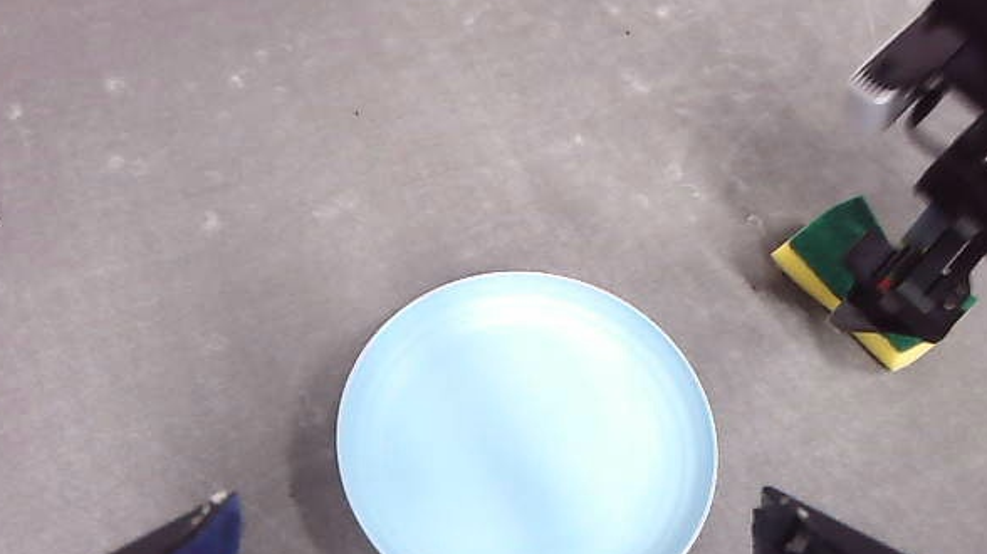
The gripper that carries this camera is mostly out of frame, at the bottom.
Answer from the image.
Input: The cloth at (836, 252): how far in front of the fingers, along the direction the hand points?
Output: 35.9 centimetres
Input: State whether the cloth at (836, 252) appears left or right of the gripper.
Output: right
